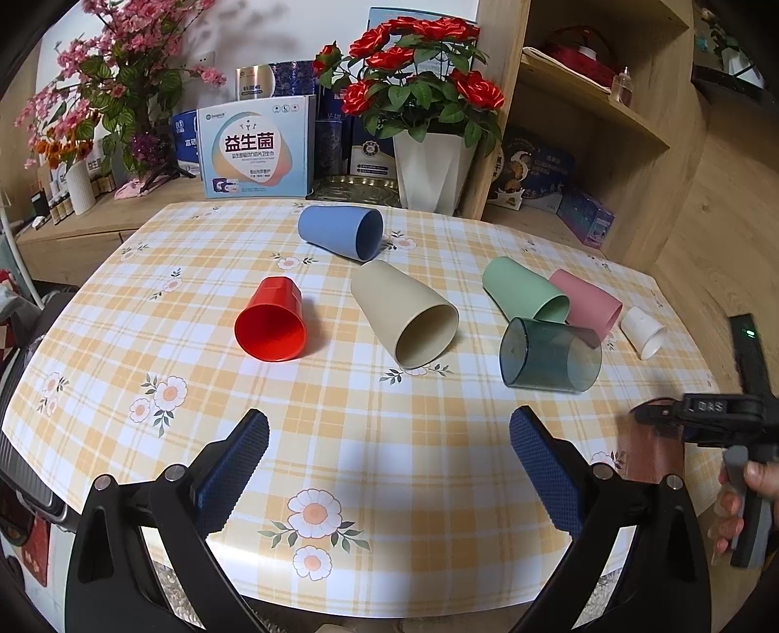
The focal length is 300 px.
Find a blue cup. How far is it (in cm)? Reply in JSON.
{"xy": [350, 232], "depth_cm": 34.8}
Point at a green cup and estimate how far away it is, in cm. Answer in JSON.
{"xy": [520, 291], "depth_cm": 30.6}
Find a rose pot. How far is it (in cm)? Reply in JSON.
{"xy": [434, 168], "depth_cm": 48.9}
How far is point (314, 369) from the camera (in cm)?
26.6
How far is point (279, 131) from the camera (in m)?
0.498
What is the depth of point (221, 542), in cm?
14.4
